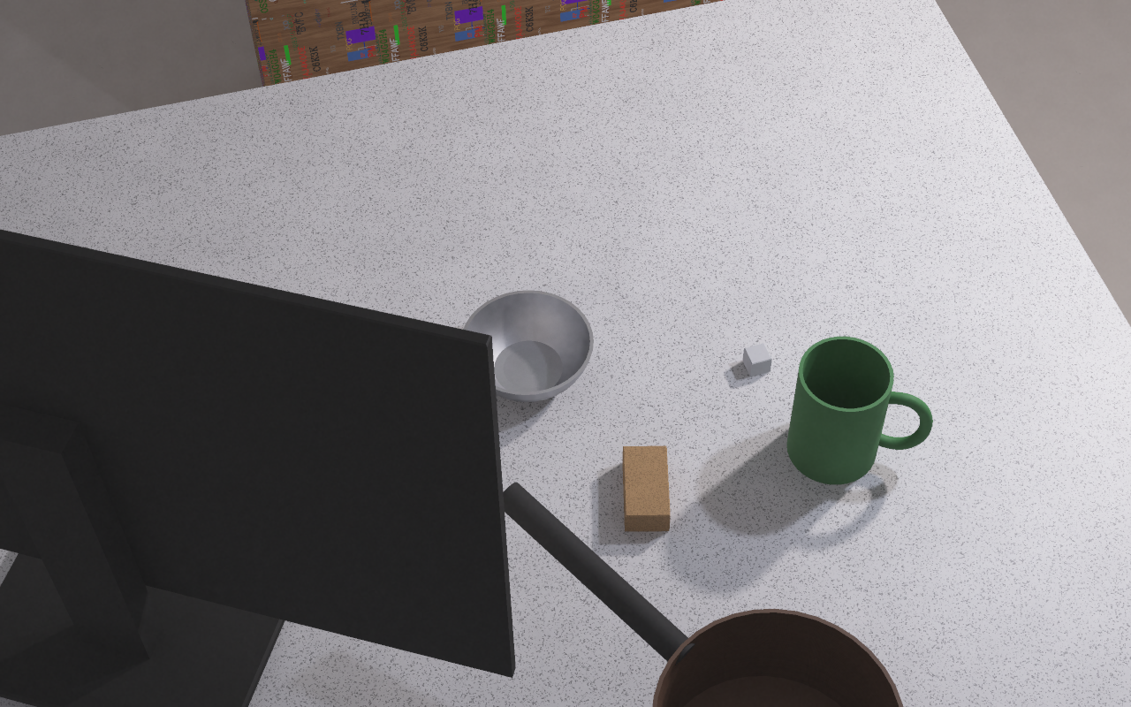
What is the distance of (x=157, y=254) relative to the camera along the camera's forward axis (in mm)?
1527

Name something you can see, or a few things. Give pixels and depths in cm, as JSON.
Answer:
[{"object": "bowl", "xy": [534, 343], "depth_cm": 145.5}, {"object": "mug", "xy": [840, 432], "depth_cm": 131.3}]

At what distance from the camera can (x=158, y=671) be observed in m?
1.26

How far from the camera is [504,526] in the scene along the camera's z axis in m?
1.04

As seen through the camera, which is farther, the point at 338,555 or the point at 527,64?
the point at 527,64

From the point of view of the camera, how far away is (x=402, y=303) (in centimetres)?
148.9

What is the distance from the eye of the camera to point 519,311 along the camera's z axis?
1452 mm

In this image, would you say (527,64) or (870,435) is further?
(527,64)

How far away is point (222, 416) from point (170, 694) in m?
0.33

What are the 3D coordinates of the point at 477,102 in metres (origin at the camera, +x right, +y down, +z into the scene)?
(-0.084, -0.241, 1.641)

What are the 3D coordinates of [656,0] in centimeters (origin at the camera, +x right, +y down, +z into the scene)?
(13.5, -52.0, 251.8)

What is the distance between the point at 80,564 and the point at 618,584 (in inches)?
14.60

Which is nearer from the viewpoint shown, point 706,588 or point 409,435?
point 409,435

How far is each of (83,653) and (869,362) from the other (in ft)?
2.10

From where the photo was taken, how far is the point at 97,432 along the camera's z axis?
1078 mm

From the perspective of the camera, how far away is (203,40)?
9.666 ft

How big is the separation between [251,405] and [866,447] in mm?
540

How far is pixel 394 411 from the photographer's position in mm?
964
